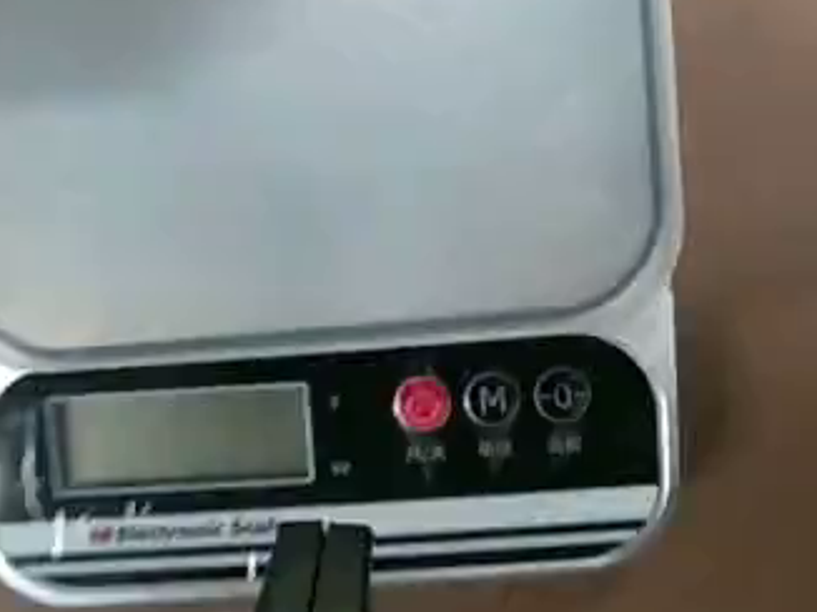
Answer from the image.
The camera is 21.7 cm above the work surface.
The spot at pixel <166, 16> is 3.6 cm above the work surface.
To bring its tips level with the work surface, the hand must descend 6.5 cm.
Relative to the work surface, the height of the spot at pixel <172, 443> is 2.0 cm.
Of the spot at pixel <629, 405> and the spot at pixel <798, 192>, the spot at pixel <629, 405> is higher.
